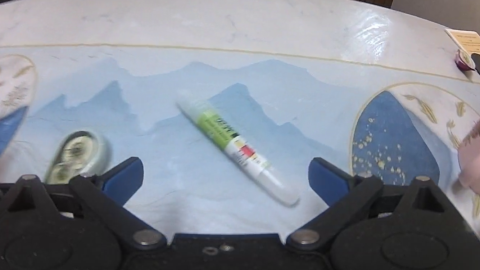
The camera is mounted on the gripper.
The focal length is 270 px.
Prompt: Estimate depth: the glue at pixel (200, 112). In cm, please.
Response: 22.8

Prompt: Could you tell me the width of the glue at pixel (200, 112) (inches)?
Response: 0.7

